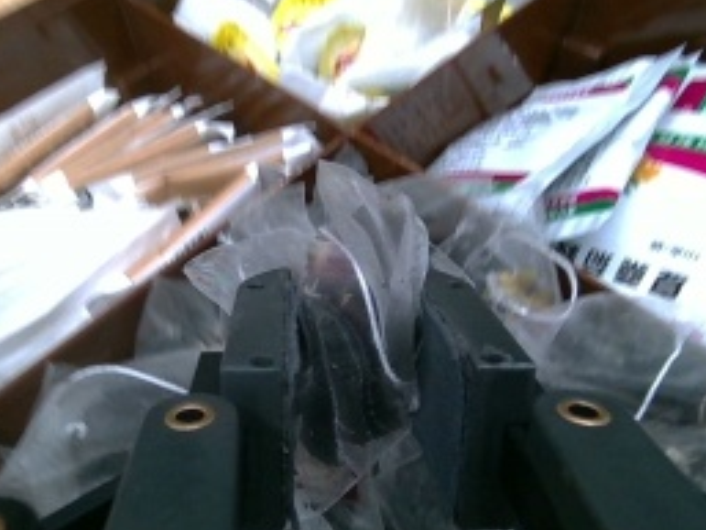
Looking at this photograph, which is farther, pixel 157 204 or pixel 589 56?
pixel 589 56

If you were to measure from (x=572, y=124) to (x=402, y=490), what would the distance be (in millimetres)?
128

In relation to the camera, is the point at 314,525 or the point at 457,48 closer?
the point at 314,525

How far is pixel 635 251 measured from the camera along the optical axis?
0.16 meters

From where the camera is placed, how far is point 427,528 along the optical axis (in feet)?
0.30

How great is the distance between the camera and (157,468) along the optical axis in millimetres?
58

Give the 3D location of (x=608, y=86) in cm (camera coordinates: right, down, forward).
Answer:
(7.8, -5.5, 19.1)

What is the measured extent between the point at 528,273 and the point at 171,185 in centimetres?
9.4

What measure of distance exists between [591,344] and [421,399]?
0.05m

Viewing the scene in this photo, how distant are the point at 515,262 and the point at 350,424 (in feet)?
0.21

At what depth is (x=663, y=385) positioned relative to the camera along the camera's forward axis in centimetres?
12.0

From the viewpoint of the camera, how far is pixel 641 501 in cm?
5.7

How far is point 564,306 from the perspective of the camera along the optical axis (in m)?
0.13

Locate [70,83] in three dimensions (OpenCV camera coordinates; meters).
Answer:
(-0.098, -0.063, 0.199)

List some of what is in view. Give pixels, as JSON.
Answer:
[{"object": "clear mesh tea bag", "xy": [355, 286]}]

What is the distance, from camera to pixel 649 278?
0.514 ft

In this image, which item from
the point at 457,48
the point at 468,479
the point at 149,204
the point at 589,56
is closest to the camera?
the point at 468,479

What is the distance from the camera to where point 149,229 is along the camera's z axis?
0.15 metres
